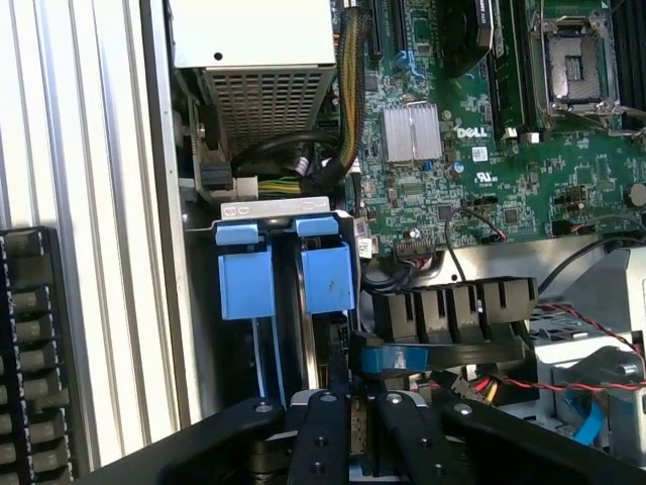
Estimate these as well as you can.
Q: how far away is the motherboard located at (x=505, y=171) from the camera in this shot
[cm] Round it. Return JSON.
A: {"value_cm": 33}
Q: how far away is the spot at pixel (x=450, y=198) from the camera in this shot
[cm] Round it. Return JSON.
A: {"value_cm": 32}
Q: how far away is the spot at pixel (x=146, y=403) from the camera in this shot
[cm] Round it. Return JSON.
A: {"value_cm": 31}
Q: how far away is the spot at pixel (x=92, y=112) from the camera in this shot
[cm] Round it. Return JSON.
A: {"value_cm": 31}
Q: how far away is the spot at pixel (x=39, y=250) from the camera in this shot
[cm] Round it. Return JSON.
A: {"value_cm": 27}
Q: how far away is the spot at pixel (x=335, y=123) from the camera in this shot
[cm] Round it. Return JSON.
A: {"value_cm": 30}
